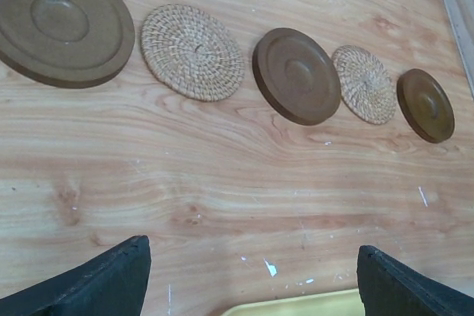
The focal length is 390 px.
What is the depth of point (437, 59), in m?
0.609
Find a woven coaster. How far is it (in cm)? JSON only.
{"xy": [191, 53], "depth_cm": 34.9}
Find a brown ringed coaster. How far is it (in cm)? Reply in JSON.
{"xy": [49, 17], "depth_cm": 28.7}
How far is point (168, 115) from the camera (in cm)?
32.5
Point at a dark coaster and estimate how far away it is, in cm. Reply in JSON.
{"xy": [295, 73], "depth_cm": 41.2}
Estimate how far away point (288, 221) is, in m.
0.360
